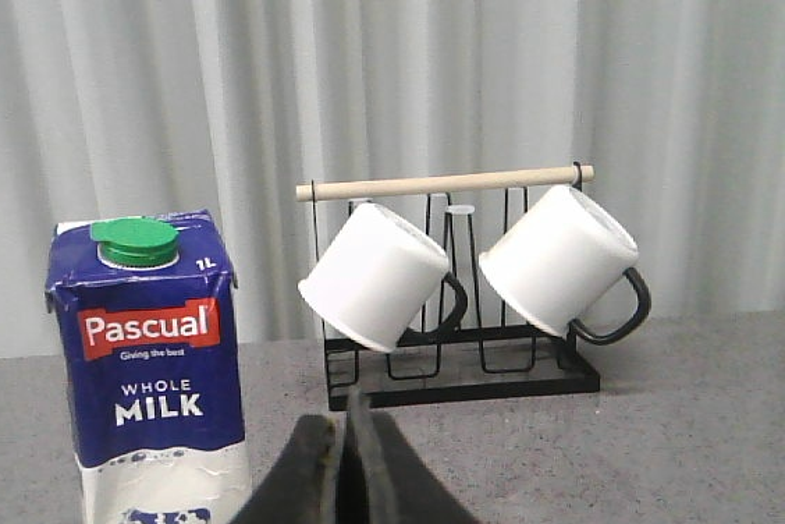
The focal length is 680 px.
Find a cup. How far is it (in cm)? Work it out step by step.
Pixel: (567, 251)
Edges: (528, 319), (624, 228)
Apparent size = √((624 − 528)² + (319 − 228)²) = 132 px
True size ≈ 10.1 cm
Depth = focal length × true size ÷ apparent size = 680 × 10.1 ÷ 132 = 52.0 cm
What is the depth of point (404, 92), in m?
0.673
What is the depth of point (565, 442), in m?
0.504
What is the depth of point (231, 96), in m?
0.651
